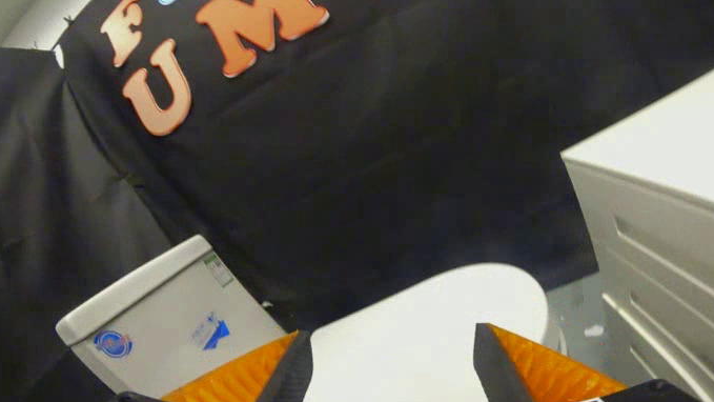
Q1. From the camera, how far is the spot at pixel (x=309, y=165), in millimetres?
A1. 1118 mm

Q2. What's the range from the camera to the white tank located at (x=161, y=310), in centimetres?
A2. 46.2 cm

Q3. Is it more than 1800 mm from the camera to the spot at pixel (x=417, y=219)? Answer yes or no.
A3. No

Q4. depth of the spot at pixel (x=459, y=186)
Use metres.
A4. 1.045 m

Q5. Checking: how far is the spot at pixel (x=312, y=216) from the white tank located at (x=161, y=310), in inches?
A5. 30.0 in

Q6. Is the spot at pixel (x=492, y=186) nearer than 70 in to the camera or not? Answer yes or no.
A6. Yes

